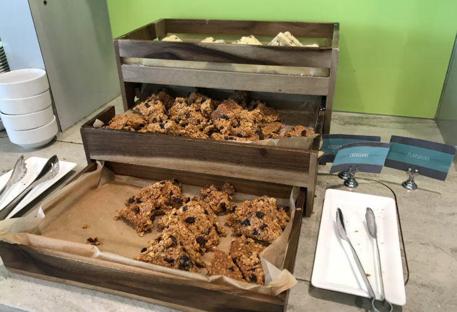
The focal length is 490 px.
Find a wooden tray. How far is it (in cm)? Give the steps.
Location: (205, 155)
Edge pixels: (82, 138), (315, 170)
Size in pixels = √((315 − 82)² + (170 − 138)²) = 235 px
Physical size ≈ 41.6 cm
Depth = focal length × physical size / size in pixels = 490 × 41.6 / 235 = 86.7 cm
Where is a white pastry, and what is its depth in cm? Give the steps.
Location: (285, 40)
Edge pixels: (272, 40), (299, 41)
Size in pixels = √((299 − 272)² + (41 − 40)²) = 27 px
Physical size ≈ 5.9 cm
Depth = focal length × physical size / size in pixels = 490 × 5.9 / 27 = 107.1 cm
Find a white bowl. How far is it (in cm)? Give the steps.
Location: (34, 136)
Edge pixels: (10, 140), (58, 130)
Size in pixels = √((58 − 10)² + (140 − 130)²) = 49 px
Physical size ≈ 10.8 cm
Depth = focal length × physical size / size in pixels = 490 × 10.8 / 49 = 108.0 cm
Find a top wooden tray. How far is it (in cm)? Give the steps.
Location: (228, 54)
Edge pixels: (116, 52), (337, 58)
Size in pixels = √((337 − 116)² + (58 − 52)²) = 221 px
Physical size ≈ 45.5 cm
Depth = focal length × physical size / size in pixels = 490 × 45.5 / 221 = 100.9 cm
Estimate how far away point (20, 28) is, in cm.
107.7
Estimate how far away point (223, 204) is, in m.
0.852
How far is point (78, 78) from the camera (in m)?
1.225
